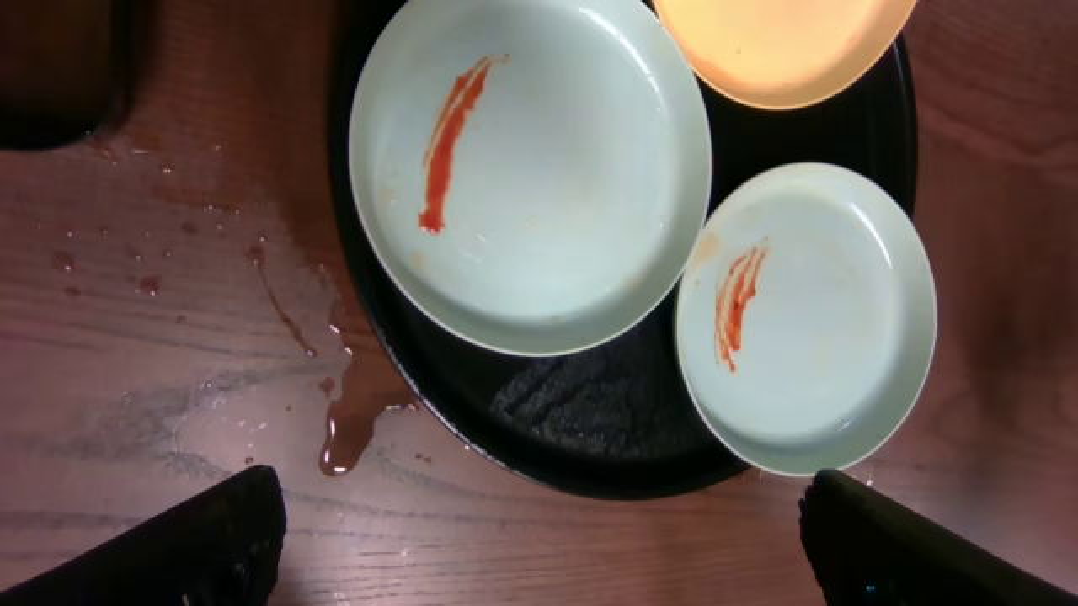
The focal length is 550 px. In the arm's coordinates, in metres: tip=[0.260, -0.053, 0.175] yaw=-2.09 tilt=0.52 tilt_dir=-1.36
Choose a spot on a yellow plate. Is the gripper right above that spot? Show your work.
Yellow plate: at (780, 51)
Spot straight below the gripper: (395, 335)
Error right in the image ~ 0.217 m
Error up in the image ~ 0.154 m
Image right, in the arm's axes = (cos(yaw), sin(yaw)) = (cos(-2.09), sin(-2.09)) = (-0.496, -0.868)
Image up, in the arm's axes = (-sin(yaw), cos(yaw)) = (0.868, -0.496)
Move = error right * image right + error up * image up = 0.217 * (-0.496, -0.868) + 0.154 * (0.868, -0.496) = (0.026, -0.265) m
Goal = tip + move = (0.260, -0.053) + (0.026, -0.265) = (0.286, -0.318) m
Distance to move = sqrt(0.026**2 + (-0.265)**2) = 0.266 m
Lined up (within 0.02 m)? 0.266 >= 0.02, so no
